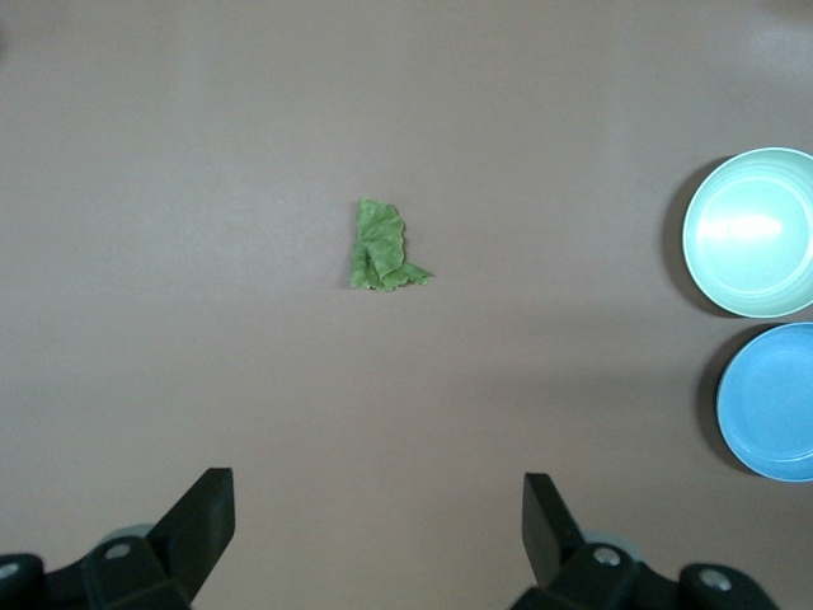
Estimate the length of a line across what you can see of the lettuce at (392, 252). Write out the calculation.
Actual span ≈ 9.9 cm
Edge pixels: (388, 292), (398, 211)
Span in pixels = √((398 - 388)² + (292 - 211)²) = 82 px
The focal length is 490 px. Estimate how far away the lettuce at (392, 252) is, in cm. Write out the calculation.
Depth = focal length · actual span / span in pixels = 490 · 9.9 / 82 = 59.2 cm
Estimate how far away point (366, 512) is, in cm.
63.7
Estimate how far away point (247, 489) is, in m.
0.636
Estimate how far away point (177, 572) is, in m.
0.118
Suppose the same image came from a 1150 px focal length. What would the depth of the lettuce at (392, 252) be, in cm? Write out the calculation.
Depth = focal length · actual span / span in pixels = 1150 · 9.9 / 82 = 138.8 cm
